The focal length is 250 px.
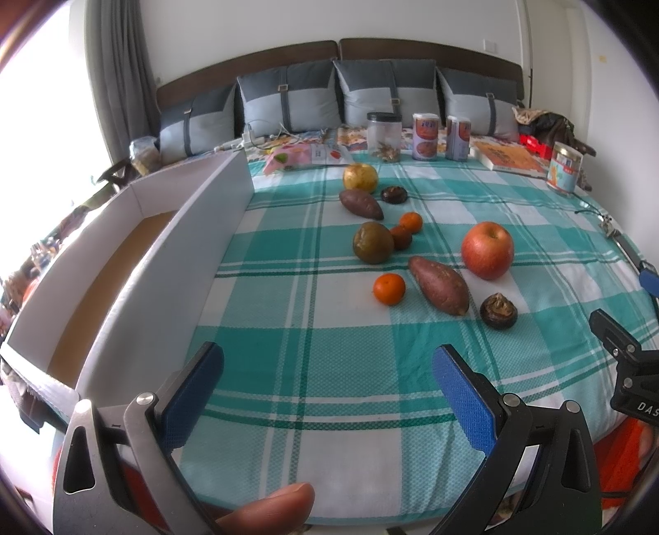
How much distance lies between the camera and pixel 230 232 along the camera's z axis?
365mm

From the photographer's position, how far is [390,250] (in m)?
0.283

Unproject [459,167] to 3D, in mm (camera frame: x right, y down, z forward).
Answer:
(319, -252, 518)

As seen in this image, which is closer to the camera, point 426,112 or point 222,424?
point 222,424

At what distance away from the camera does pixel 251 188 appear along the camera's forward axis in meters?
0.460

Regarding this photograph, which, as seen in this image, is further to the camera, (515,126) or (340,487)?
(515,126)

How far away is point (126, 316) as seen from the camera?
0.143 meters

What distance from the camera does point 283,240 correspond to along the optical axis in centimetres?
35.2

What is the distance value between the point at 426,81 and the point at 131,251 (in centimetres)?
151.1

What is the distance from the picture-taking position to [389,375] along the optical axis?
0.195m

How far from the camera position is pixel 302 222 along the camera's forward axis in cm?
38.3

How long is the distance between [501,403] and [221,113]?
161.4cm

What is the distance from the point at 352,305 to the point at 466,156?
554 millimetres

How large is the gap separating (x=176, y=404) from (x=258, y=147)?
1.245 m

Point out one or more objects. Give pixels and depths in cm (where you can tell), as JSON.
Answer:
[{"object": "green-brown fruit", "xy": [373, 242], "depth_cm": 27.6}, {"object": "yellow fruit", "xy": [361, 178], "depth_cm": 40.3}, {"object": "long white cardboard box", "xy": [135, 264]}, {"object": "red apple", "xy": [487, 250], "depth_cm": 23.5}]

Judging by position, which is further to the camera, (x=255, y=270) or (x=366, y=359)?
(x=255, y=270)

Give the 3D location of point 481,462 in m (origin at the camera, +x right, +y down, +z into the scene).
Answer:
(0.116, 0.144, 0.124)

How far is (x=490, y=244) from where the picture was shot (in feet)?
0.766
